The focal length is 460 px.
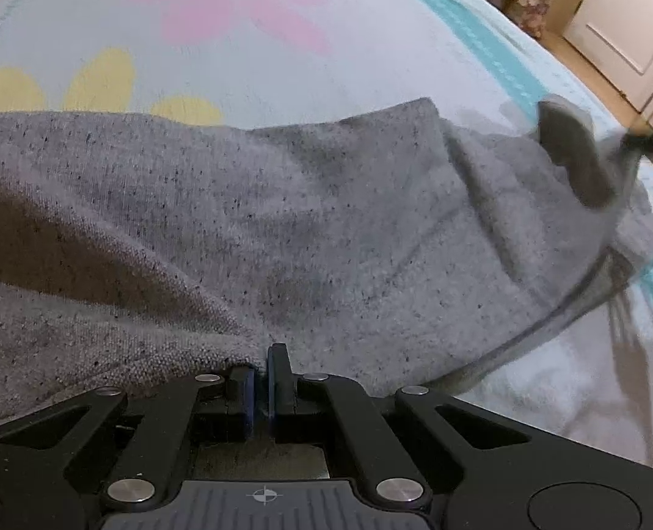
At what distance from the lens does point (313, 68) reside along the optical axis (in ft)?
1.197

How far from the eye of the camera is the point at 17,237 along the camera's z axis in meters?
0.136

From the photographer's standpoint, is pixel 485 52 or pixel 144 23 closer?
pixel 144 23

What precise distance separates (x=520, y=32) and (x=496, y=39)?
0.528 ft

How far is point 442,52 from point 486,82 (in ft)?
0.208

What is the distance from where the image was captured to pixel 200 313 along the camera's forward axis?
5.84 inches

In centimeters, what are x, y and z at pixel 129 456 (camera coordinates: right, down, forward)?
(-3.2, 3.2, 6.6)

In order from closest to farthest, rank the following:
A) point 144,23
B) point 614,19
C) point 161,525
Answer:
point 161,525
point 144,23
point 614,19

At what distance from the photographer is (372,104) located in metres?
0.358

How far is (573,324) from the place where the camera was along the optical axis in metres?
0.276

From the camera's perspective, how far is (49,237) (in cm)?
13.9

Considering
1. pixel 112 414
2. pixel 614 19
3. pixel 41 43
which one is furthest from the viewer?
pixel 614 19

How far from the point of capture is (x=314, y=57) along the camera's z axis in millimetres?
379

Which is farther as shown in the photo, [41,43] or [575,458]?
[41,43]

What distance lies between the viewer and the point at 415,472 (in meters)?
0.067

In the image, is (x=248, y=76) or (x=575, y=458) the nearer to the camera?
(x=575, y=458)

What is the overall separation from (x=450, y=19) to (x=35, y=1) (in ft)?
1.817

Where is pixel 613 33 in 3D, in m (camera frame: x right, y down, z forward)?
(1.791, -1.345, 2.069)

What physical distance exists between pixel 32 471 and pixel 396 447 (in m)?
0.061

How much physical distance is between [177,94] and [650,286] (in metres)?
0.436

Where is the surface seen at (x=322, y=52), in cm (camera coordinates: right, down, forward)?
(0.1, -19.8, 39.1)

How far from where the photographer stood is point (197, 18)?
0.369 metres

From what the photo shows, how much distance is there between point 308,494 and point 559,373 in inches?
9.51
